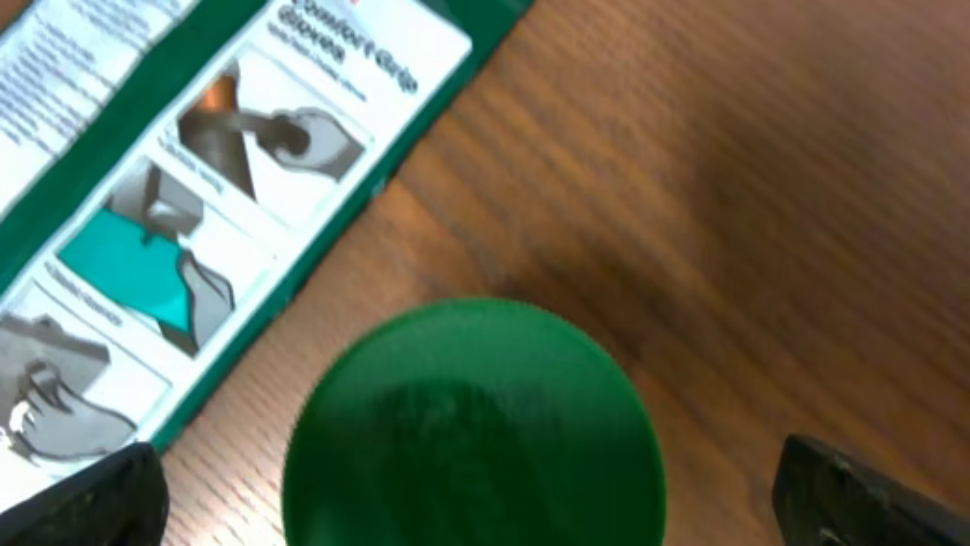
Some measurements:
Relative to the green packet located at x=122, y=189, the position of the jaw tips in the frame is lower.
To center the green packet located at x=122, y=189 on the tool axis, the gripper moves 10cm to the left and 2cm up.
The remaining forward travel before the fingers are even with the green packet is 10cm.
